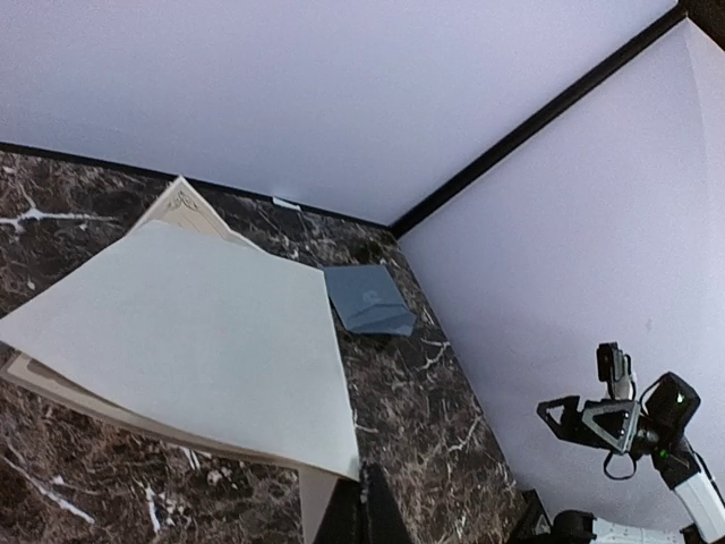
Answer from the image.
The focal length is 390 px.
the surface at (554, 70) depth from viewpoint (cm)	65.0
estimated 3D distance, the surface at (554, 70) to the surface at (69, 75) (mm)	823
